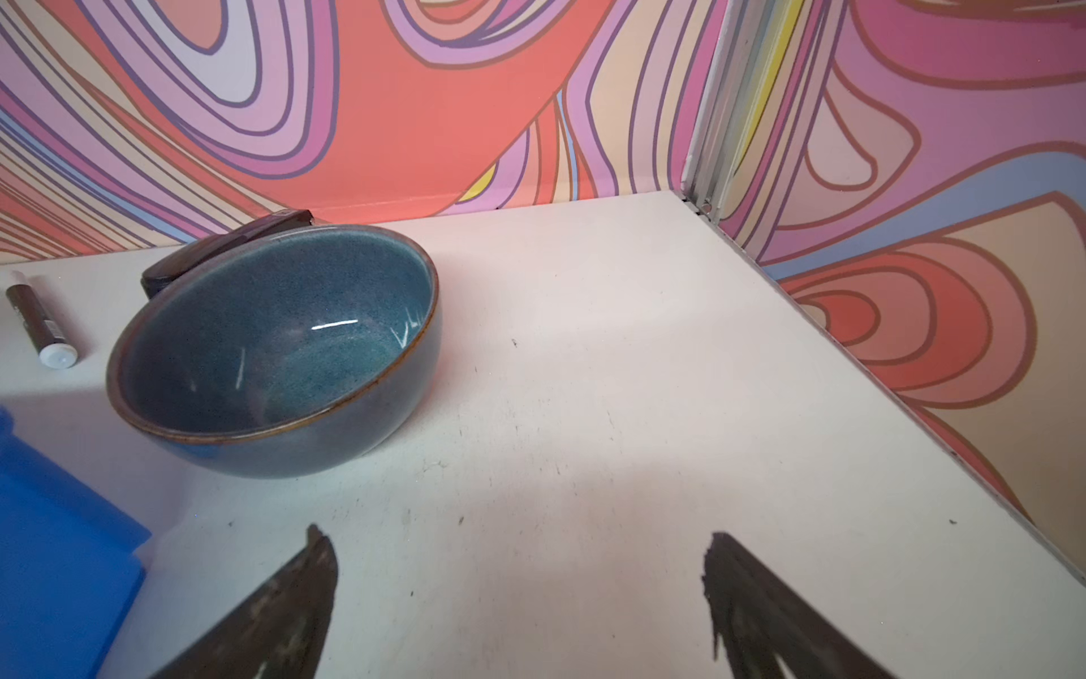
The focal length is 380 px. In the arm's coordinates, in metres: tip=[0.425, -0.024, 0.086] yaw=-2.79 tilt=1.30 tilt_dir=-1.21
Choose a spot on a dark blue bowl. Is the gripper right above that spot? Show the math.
Dark blue bowl: at (269, 369)
Spot straight below the gripper: (523, 635)
Error right in the picture ≈ -0.151 m
Error up in the picture ≈ 0.123 m
Picture right, in the arm's axes = (cos(yaw), sin(yaw)) = (cos(-2.79), sin(-2.79)) = (-0.939, -0.344)
Picture up, in the arm's axes = (-sin(yaw), cos(yaw)) = (0.344, -0.939)
Move = error right × picture right + error up × picture up = -0.151 × (-0.939, -0.344) + 0.123 × (0.344, -0.939) = (0.184, -0.064) m
New position = tip + move = (0.425, -0.024) + (0.184, -0.064) = (0.609, -0.088) m
Distance to move = √(0.184² + (-0.064)²) = 0.195 m
Lined up (within 0.02 m)? 0.195 ≥ 0.02, so no
